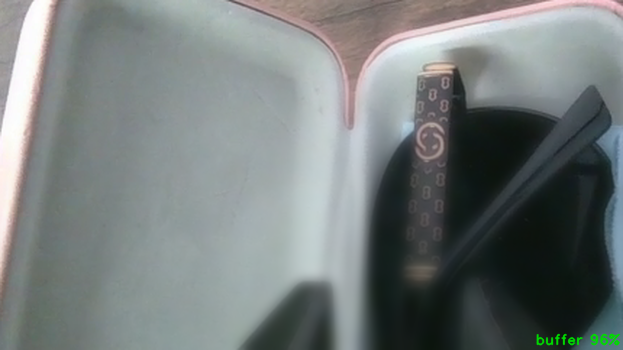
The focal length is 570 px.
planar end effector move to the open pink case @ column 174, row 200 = 44mm left / 9mm up.
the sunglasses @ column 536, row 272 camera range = 109mm.
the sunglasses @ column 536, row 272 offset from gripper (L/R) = 27mm right.
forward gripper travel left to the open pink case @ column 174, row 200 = 21mm.
